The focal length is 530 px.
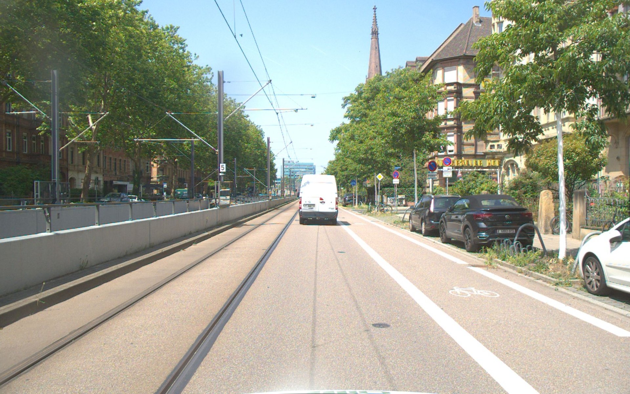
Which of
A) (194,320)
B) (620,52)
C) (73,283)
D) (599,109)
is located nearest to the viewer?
(194,320)

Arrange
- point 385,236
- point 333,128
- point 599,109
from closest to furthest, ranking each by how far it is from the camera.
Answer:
point 599,109
point 385,236
point 333,128

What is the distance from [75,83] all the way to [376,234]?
73.4 ft

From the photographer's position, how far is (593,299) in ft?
26.6

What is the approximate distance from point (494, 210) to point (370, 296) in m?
7.43

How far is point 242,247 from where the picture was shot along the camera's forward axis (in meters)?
15.5

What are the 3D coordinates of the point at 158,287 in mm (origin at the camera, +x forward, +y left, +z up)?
(8937, 2730, -1505)

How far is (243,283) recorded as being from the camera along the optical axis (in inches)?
362

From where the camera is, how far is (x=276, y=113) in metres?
25.3

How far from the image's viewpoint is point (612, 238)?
801cm

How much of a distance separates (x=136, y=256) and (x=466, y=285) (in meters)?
7.20

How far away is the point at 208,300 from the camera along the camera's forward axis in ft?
25.3

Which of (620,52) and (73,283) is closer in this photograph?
(73,283)

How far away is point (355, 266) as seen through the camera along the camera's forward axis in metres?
11.6

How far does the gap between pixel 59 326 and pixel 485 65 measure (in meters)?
9.93

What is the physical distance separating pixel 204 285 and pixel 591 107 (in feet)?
27.5

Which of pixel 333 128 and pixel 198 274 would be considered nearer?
pixel 198 274

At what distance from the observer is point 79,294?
8163 millimetres

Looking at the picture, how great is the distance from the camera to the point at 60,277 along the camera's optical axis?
8708 mm

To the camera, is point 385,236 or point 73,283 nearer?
point 73,283

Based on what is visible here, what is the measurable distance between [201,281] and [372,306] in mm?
3467

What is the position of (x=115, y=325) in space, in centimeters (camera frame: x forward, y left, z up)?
(626, 242, -149)

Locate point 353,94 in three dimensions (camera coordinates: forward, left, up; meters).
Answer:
(70.00, -4.45, 12.55)
